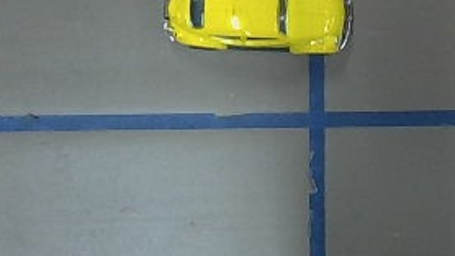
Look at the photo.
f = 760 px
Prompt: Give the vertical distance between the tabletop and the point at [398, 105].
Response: 0.0 centimeters

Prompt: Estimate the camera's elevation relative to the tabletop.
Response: 47.0 centimeters

